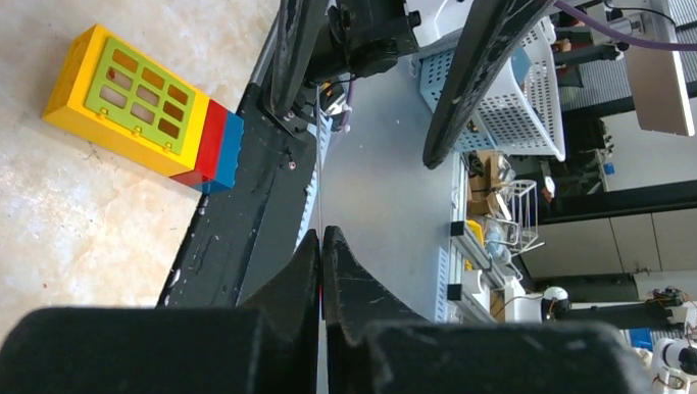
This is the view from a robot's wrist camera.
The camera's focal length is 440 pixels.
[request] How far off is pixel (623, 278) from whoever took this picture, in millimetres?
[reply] 4164 millimetres
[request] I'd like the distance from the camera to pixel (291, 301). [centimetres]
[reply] 8 centimetres
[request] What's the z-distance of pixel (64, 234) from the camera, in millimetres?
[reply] 265 millimetres
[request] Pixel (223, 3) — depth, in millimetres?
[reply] 418 millimetres
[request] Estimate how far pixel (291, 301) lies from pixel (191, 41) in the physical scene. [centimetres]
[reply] 35 centimetres
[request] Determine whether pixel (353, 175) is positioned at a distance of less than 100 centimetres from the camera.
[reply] yep
